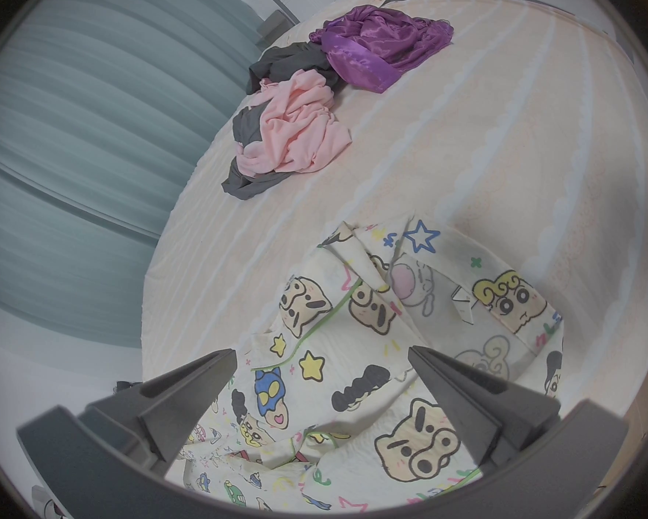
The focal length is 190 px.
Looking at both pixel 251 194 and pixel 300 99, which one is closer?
pixel 300 99

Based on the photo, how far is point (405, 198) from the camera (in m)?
0.155

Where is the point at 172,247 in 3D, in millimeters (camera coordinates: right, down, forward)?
(-596, -46, 624)

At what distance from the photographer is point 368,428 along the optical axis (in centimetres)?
10.7

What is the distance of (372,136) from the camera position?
0.197 m

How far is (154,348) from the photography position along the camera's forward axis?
51.1 centimetres

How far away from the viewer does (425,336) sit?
0.391 feet

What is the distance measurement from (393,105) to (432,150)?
0.100m

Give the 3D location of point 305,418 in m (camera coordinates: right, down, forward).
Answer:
(-0.013, 0.122, 0.120)

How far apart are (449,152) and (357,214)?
0.105 m

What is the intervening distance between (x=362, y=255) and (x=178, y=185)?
1493mm

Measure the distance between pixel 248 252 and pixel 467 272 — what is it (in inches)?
10.31

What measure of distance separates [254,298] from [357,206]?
16.5 cm

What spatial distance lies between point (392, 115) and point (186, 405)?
0.295 meters

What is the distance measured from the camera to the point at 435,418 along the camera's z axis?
96 mm

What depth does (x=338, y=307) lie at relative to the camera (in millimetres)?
131

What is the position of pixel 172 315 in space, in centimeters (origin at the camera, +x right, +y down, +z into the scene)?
(-42.4, 15.9, 43.1)

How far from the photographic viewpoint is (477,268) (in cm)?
11.0

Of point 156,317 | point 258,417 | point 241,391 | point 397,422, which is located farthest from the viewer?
point 156,317

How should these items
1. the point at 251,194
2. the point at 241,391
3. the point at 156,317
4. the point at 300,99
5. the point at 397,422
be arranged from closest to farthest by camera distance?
the point at 397,422 → the point at 241,391 → the point at 300,99 → the point at 251,194 → the point at 156,317

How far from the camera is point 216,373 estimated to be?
69 millimetres

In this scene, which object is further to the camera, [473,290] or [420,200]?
[420,200]

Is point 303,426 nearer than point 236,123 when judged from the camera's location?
Yes
